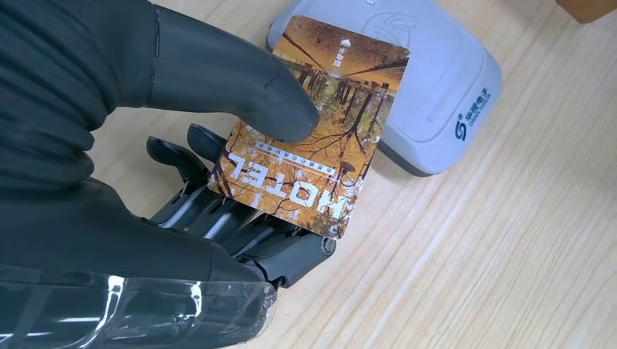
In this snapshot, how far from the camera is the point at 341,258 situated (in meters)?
0.17

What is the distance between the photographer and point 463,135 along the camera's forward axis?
18.0cm

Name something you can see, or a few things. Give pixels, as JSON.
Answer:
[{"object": "grey card reader", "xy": [444, 81]}]

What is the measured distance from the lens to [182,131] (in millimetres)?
175
